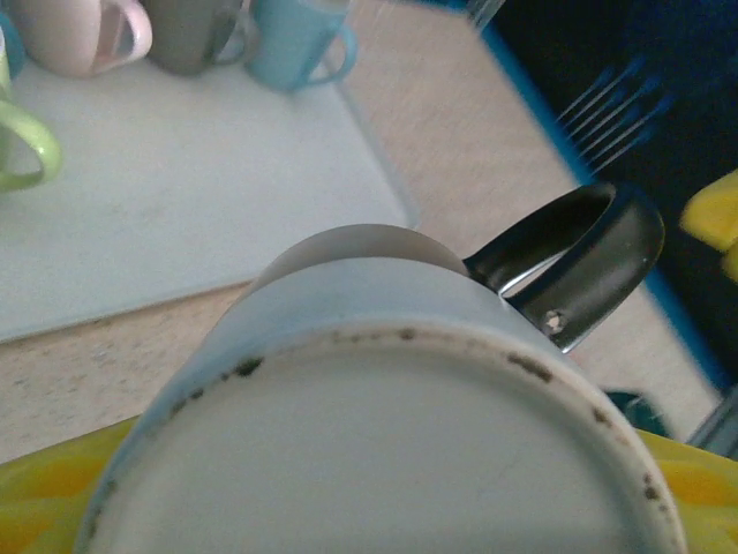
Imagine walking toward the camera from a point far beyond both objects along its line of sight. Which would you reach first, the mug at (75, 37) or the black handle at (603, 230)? The mug.
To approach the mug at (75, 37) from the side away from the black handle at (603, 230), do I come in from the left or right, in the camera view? Left.
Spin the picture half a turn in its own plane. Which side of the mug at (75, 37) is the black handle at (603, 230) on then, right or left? Left.
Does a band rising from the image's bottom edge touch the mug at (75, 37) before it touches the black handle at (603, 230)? No.
